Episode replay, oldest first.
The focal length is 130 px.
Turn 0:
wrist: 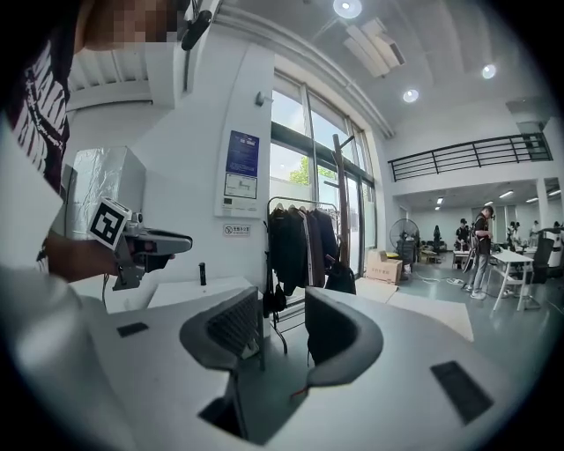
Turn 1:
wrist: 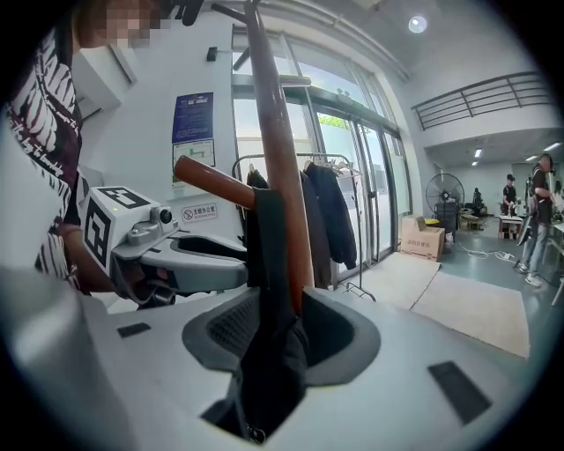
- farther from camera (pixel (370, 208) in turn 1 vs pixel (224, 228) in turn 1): pixel (370, 208) in turn 1
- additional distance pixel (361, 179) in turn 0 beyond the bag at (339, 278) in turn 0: 259 centimeters
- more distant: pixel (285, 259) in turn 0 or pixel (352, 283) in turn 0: pixel (285, 259) in turn 0
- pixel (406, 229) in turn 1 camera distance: 189 centimeters
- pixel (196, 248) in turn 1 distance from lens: 15 centimeters
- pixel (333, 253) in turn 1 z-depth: 83 centimeters
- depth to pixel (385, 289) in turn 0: 204 centimeters
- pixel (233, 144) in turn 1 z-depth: 83 centimeters
